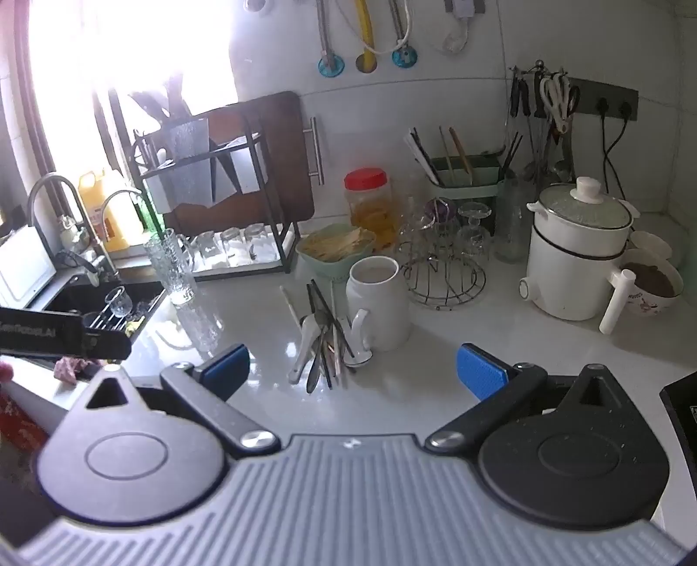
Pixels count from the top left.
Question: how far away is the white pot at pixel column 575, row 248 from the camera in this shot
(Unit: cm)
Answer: 38.0 cm

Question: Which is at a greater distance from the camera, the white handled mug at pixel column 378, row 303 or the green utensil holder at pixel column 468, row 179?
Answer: The green utensil holder

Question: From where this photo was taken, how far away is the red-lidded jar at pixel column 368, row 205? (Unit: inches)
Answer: 26.9 in

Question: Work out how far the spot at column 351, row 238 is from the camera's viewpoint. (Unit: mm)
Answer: 611 mm

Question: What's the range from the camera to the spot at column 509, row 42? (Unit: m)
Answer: 0.519 m

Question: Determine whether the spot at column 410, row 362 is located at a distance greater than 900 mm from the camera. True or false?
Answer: False

